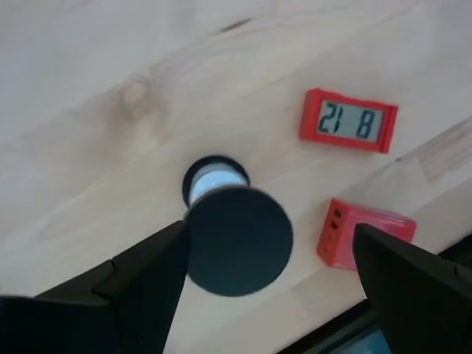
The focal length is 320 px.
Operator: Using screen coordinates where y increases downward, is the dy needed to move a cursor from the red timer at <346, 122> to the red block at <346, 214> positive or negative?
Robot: Positive
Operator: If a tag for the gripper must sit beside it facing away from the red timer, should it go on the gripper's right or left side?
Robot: Left
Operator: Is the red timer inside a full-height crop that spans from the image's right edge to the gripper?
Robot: Yes
